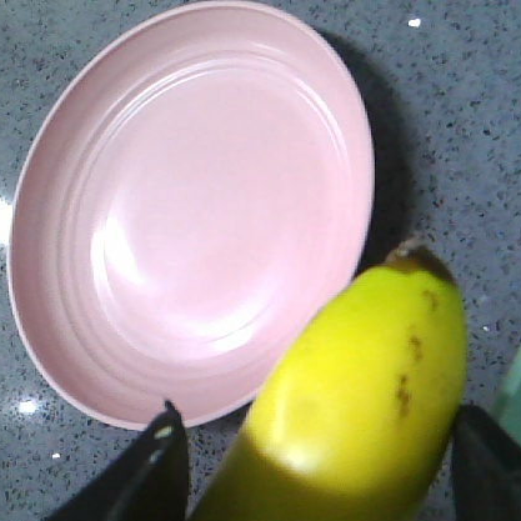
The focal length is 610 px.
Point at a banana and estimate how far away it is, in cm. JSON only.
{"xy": [305, 511], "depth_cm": 9.6}
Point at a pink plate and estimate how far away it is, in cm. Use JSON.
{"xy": [191, 211], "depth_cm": 29.8}
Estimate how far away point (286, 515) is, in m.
0.10
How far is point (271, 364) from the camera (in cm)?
24.5
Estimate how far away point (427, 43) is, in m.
0.27
